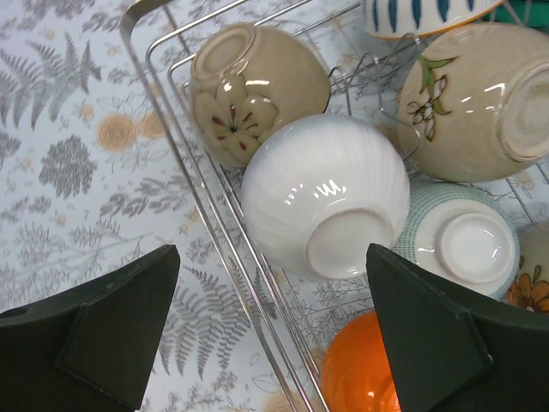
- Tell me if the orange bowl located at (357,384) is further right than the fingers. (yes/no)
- yes
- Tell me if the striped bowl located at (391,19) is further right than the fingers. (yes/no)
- yes
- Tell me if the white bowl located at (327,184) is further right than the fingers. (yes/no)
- yes
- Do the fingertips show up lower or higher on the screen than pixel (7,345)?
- higher
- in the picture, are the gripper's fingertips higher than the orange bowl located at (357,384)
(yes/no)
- yes
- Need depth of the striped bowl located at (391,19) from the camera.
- 9.7 in
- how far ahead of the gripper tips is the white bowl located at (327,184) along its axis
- 1.9 in
